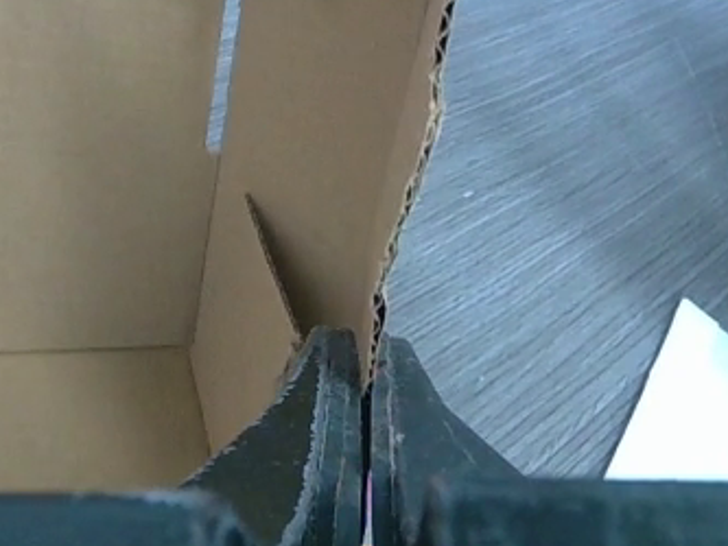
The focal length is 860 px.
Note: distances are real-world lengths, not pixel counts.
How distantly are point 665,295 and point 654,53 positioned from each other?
0.15m

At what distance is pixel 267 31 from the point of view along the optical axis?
0.564 feet

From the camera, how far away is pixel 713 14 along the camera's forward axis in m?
0.46

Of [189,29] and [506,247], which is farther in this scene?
[506,247]

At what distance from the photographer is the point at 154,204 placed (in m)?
0.20

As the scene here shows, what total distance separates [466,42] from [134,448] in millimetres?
233

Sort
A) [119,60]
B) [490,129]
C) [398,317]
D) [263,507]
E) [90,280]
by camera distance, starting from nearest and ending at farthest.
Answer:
[263,507] → [119,60] → [90,280] → [398,317] → [490,129]

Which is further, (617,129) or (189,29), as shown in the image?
(617,129)

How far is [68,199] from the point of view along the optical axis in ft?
0.64

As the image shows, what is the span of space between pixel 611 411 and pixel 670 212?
10.7cm

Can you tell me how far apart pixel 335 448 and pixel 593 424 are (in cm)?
20.1

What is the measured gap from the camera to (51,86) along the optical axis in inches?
6.93

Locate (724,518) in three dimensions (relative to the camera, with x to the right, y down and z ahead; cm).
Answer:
(1.4, 1.0, 3.4)

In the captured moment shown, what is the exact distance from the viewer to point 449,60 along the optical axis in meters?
0.35

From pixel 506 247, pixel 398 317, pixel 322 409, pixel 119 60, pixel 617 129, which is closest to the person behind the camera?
pixel 322 409

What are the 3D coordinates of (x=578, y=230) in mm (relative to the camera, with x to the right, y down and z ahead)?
(82, -16, 326)

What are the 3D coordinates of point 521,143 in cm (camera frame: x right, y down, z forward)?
(6.3, -5.2, 34.1)

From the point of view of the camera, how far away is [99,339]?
0.22 m

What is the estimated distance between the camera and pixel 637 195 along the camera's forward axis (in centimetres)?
34.9

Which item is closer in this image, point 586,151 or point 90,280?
point 90,280

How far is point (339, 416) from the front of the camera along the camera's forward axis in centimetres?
10.6

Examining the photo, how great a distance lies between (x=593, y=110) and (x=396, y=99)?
261 millimetres

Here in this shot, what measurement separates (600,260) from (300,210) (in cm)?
18.6
